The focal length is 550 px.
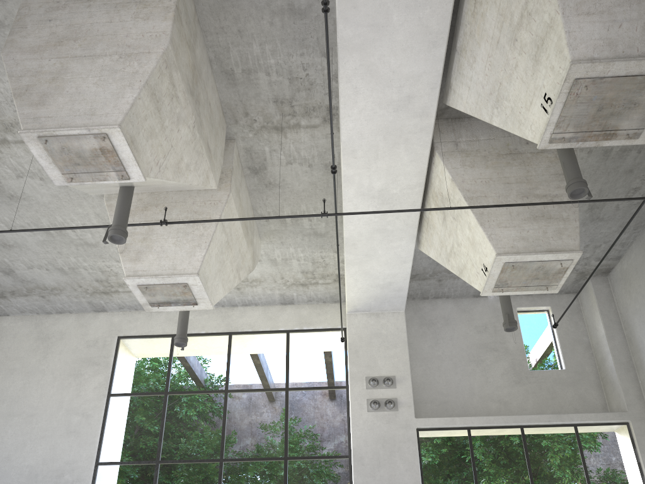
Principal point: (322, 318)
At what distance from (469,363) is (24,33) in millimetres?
10927

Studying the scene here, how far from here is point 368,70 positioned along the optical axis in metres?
7.45

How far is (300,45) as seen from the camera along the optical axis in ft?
26.0

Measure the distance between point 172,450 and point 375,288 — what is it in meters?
17.9

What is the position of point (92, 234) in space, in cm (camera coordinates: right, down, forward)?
(-489, -179, 1179)

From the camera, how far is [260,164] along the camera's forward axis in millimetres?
10016

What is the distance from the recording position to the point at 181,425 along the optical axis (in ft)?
93.7

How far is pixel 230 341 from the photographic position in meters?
14.1

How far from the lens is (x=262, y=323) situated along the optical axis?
1435cm

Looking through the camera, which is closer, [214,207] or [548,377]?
[214,207]

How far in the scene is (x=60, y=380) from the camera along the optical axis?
45.6ft

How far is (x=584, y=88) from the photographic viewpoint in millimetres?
5476

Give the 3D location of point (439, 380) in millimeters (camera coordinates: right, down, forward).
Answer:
(2834, 1494, 13348)

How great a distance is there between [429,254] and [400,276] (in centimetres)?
147

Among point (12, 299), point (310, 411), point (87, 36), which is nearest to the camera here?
point (87, 36)

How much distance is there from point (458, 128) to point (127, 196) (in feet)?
17.4

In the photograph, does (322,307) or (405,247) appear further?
(322,307)

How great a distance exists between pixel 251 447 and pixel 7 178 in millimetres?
21619

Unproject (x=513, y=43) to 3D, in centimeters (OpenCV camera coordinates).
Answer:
(209, -302, 608)

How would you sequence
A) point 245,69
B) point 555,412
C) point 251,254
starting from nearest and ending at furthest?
point 245,69 < point 251,254 < point 555,412

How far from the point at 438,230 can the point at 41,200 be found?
300 inches

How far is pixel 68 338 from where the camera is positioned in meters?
14.5

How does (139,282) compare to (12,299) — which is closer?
(139,282)
